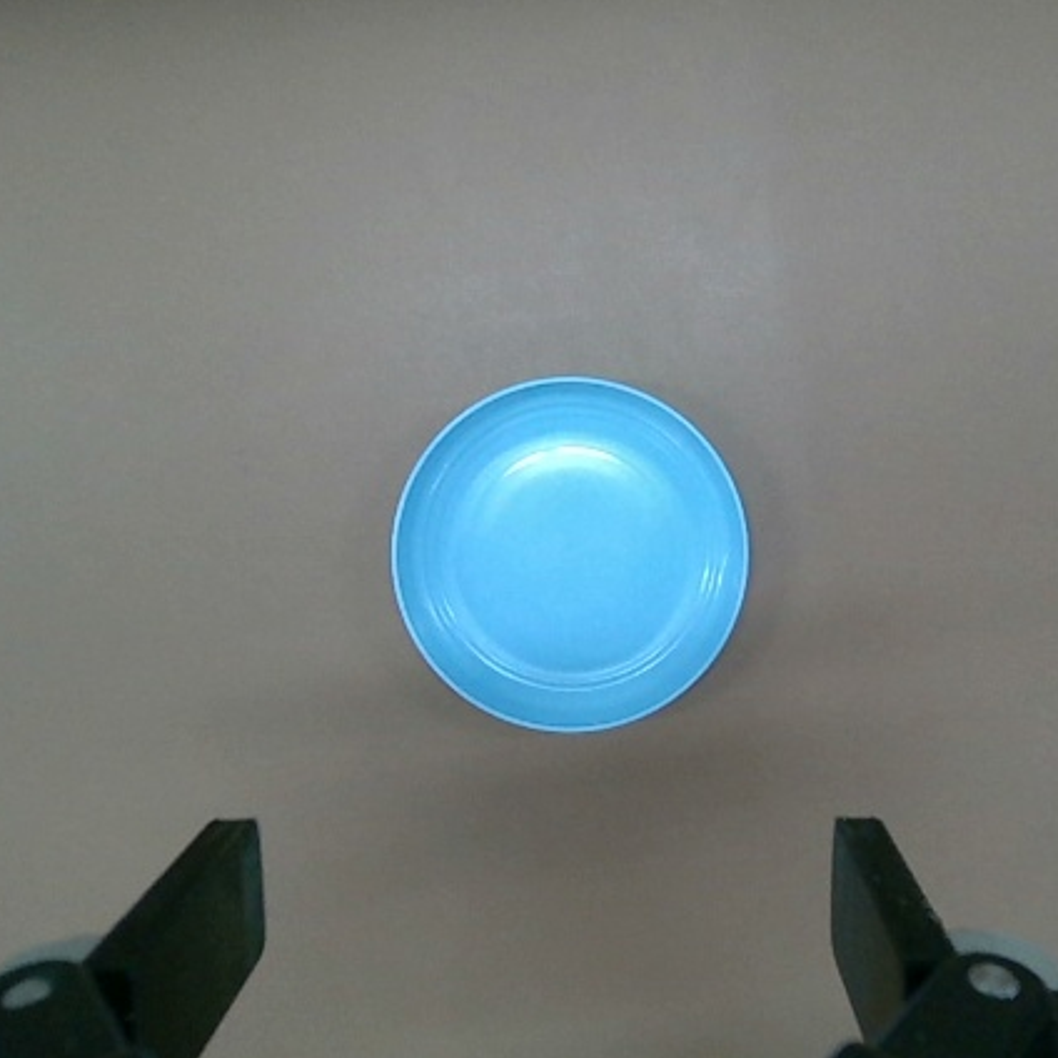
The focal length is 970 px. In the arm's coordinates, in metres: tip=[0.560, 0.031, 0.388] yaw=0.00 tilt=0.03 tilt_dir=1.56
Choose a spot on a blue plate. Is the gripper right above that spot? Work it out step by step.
Blue plate: pixel (567, 530)
Where the gripper would land: (595, 540)
Offset right in the image ≈ -0.016 m
Offset up in the image ≈ 0.006 m
Image right, in the arm's axes = (cos(yaw), sin(yaw)) = (cos(0.00), sin(0.00)) = (1.000, 0.000)
Image up, in the arm's axes = (-sin(yaw), cos(yaw)) = (0.000, 1.000)
Move = offset right × image right + offset up × image up = -0.016 × (1.000, 0.000) + 0.006 × (0.000, 1.000) = (-0.016, 0.006) m
Goal = tip + move = (0.560, 0.031) + (-0.016, 0.006) = (0.544, 0.037) m
Length of the move = √((-0.016)² + 0.006²) = 0.017 m
Lined up (within 0.02 m)? 0.017 < 0.02, so yes
